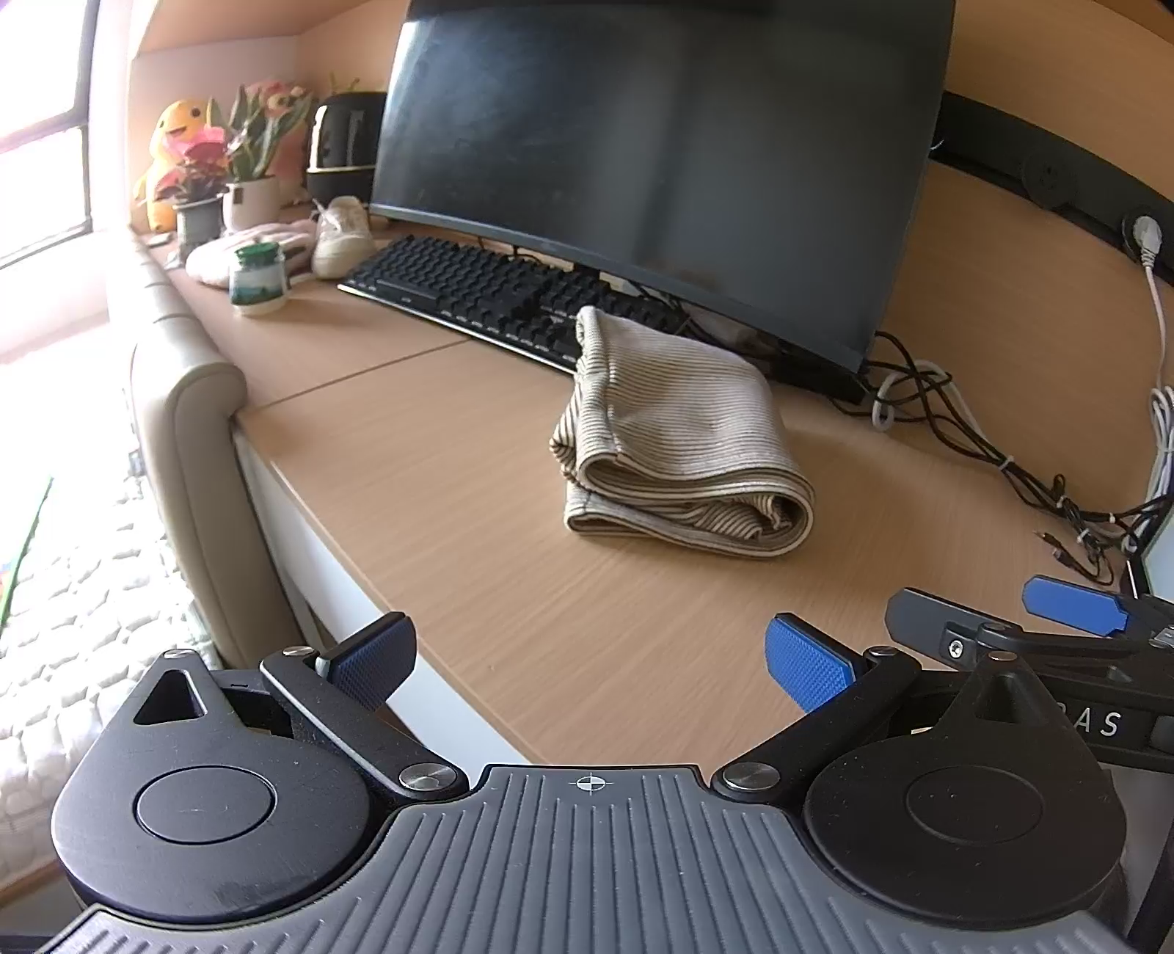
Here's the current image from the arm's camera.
Determine the 3D coordinates of the green lid in the camera frame, defined as x forward, y right, z down, and express them in m. (0.553, -0.392, -0.276)
Locate the dark monitor in 3D relative to the camera. Output x, y, z in m, where the axes are x forward, y right, z down. (0.398, 0.123, -0.270)
